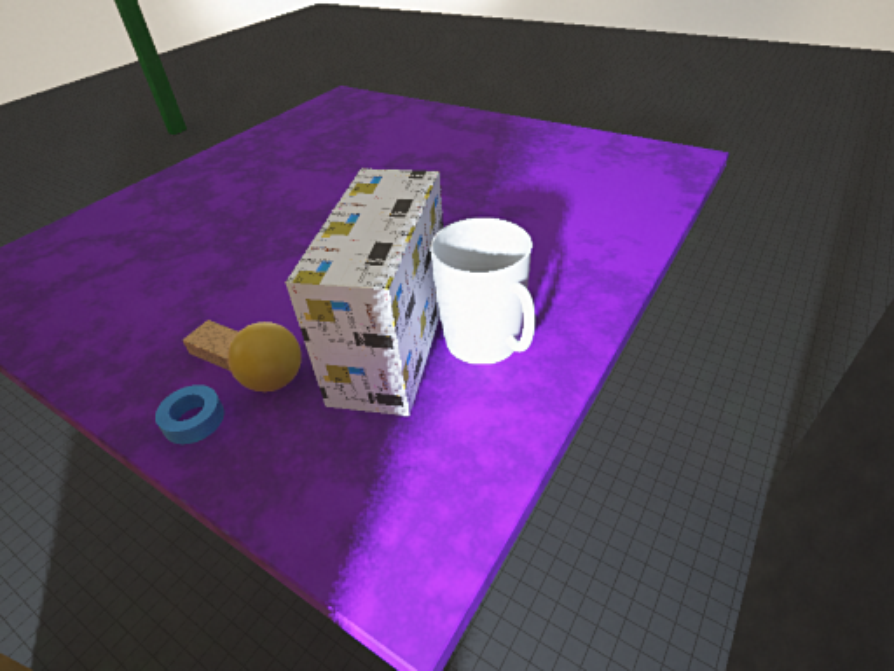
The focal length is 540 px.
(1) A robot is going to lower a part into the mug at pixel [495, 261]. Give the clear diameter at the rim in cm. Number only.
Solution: 8.9
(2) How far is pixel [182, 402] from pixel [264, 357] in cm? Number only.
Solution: 10.0
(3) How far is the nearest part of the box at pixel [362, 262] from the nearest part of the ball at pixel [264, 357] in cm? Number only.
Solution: 3.1
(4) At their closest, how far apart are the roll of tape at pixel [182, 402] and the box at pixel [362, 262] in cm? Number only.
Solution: 9.8
